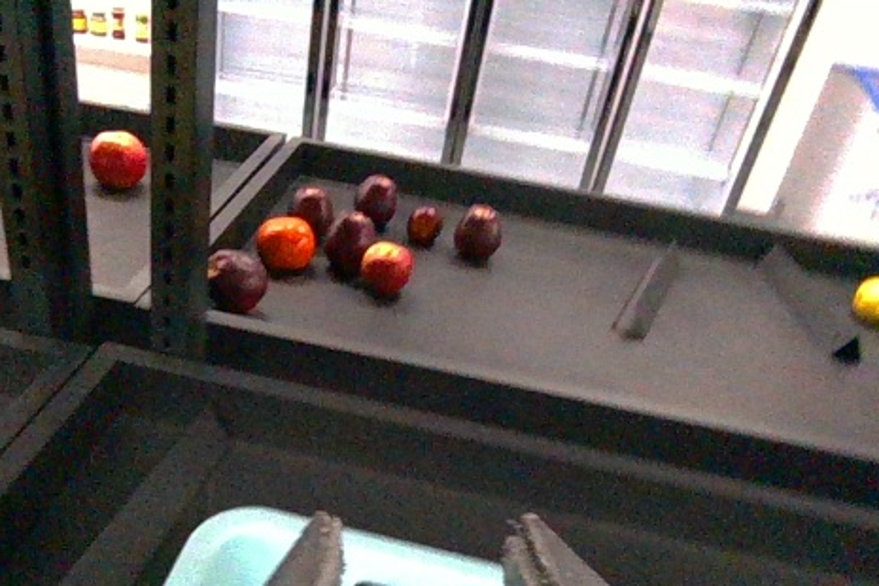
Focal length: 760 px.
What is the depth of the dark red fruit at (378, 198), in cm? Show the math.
Actual size ≈ 7.3 cm
Opposite edges: (362, 183), (395, 215)
Apparent size = √((395 − 362)² + (215 − 183)²) = 46 px
Depth = focal length × actual size / apparent size = 760 × 7.3 / 46 = 120.6 cm
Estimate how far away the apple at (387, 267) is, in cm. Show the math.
Actual size ≈ 7.2 cm
Opposite edges: (387, 242), (387, 295)
Apparent size = 295 − 242 = 53 px
Depth = focal length × actual size / apparent size = 760 × 7.2 / 53 = 103.2 cm
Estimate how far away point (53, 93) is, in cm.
68.8
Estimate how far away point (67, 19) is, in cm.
66.5
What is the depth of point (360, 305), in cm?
103.6
